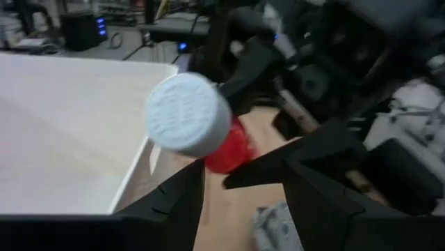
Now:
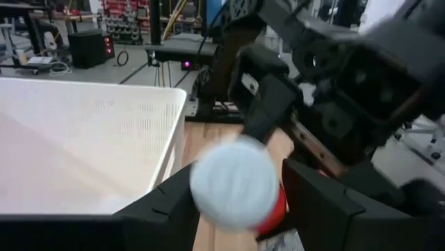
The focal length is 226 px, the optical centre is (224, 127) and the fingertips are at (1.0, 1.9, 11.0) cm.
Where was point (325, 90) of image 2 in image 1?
[308, 54]
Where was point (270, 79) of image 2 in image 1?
[252, 40]
